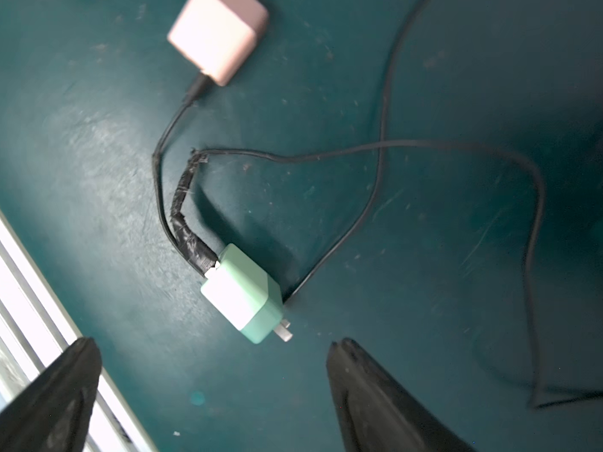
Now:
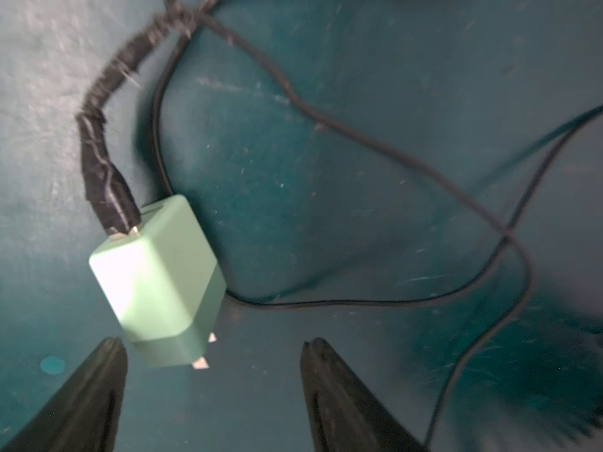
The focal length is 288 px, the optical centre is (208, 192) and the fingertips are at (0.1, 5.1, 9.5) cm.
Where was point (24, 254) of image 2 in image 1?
[148, 336]
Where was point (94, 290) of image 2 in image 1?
[192, 338]
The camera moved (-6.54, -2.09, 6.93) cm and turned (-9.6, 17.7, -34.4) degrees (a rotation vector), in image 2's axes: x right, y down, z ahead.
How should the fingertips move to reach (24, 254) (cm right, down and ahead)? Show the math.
Same point in image 1: (148, 336)
Lens distortion: small, but non-square pixels can throw off triangulation
Depth ≈ 13.3 cm
Right of the camera ≈ -8.5 cm
Down from the camera ≈ 2.7 cm
Offset = (right, down, depth) − fingertips = (-8.5, 2.7, 13.3) − (0.1, 5.1, 9.5) = (-8.6, -2.4, 3.8) cm
Between the fingers? no
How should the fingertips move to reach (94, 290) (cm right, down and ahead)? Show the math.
Same point in image 1: (192, 338)
Lens distortion: small, but non-square pixels can throw off triangulation
Depth ≈ 14.0 cm
Right of the camera ≈ -5.6 cm
Down from the camera ≈ 4.4 cm
Offset = (right, down, depth) − fingertips = (-5.6, 4.4, 14.0) − (0.1, 5.1, 9.5) = (-5.7, -0.7, 4.5) cm
Between the fingers? no
